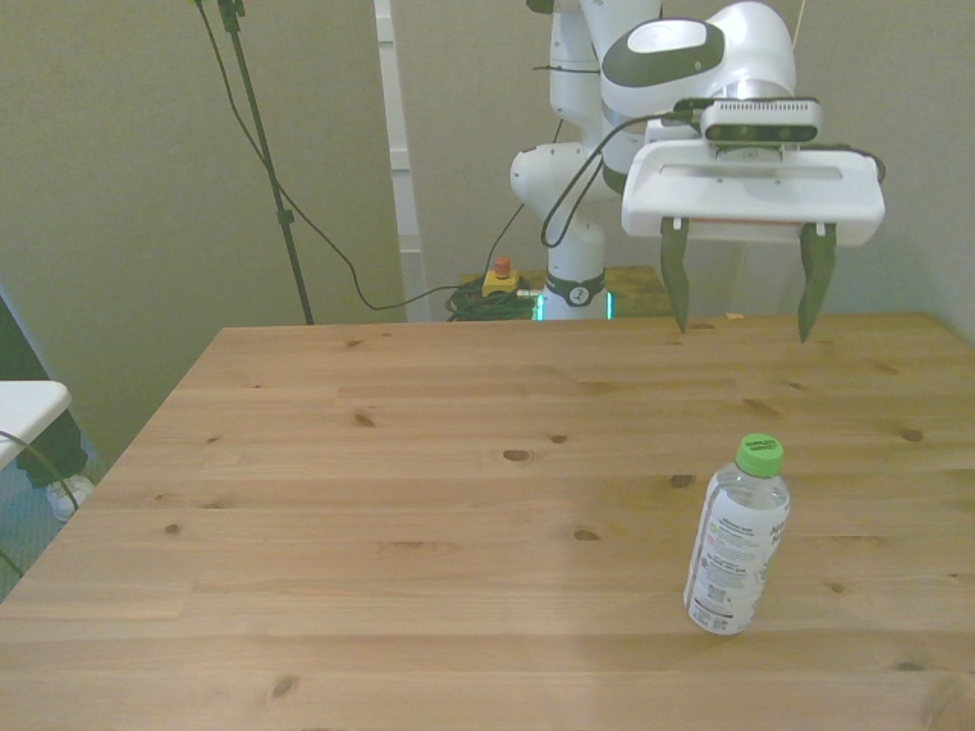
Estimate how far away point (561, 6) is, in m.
0.856
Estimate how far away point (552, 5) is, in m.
0.850
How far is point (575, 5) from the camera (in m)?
0.850
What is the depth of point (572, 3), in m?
0.847
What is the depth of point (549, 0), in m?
0.840
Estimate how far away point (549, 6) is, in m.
0.854
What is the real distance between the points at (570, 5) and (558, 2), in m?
0.019
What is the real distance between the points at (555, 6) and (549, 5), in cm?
1.2
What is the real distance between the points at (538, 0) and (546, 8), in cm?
2.0
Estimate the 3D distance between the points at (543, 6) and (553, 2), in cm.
1.7
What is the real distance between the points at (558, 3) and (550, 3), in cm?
1.1
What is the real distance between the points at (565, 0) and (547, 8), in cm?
3.0
